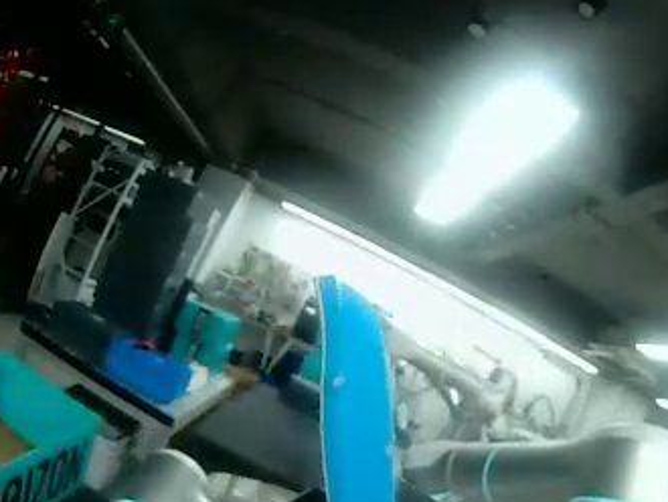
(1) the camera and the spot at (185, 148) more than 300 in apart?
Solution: no
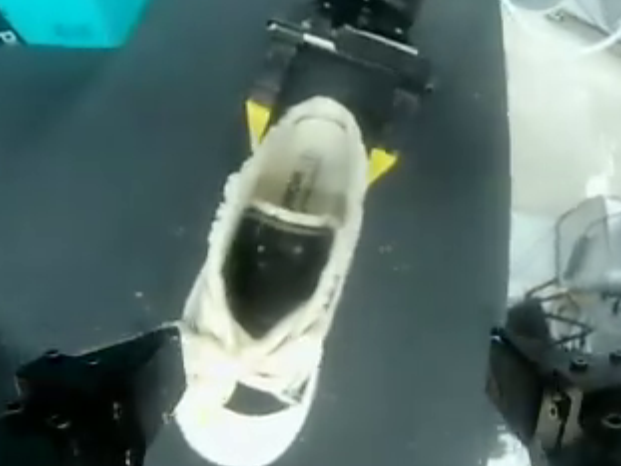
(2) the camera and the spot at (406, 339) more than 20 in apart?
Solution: no
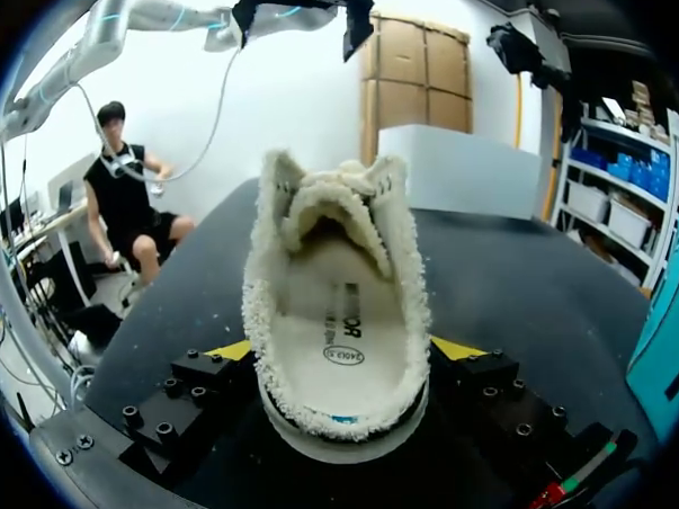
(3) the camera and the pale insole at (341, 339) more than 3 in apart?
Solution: yes
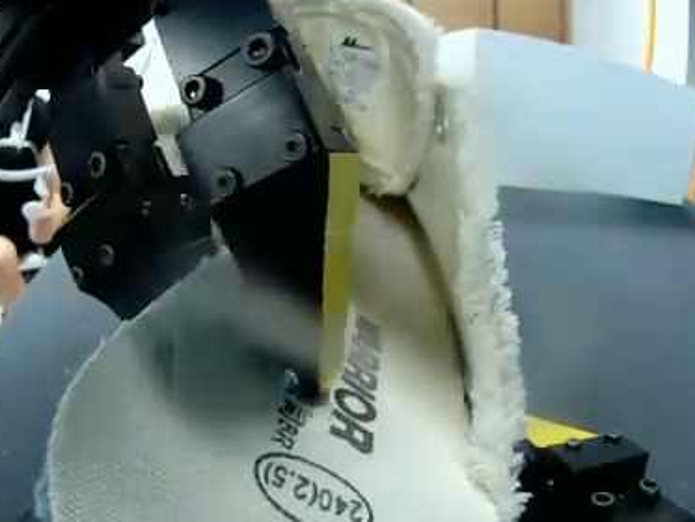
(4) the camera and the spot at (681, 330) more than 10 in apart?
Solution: no
